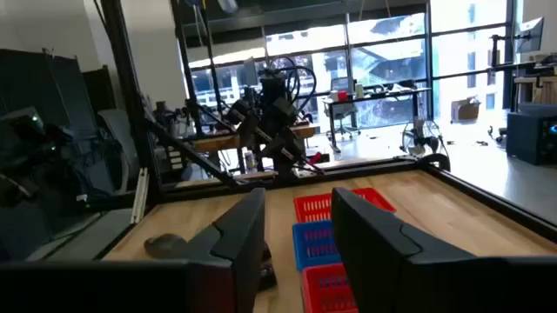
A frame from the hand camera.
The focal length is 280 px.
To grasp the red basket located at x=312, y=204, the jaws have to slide right.
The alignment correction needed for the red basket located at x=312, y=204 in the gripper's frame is 0.056 meters right and 0.222 meters down.
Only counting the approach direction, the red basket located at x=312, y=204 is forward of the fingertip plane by 0.378 meters.
